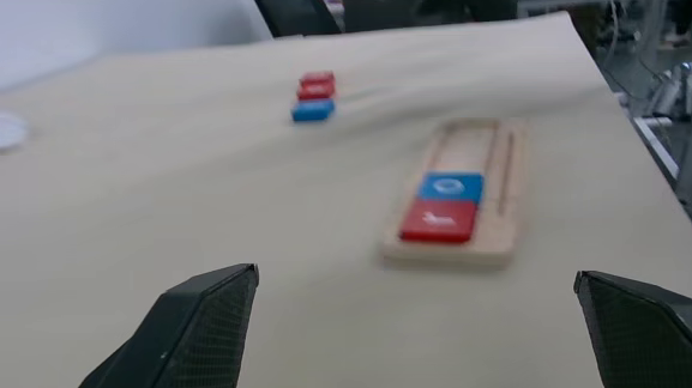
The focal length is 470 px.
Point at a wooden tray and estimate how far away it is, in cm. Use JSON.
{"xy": [486, 146], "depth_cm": 29.1}
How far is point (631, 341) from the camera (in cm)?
8.0
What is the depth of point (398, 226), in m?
0.221
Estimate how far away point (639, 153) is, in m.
0.268
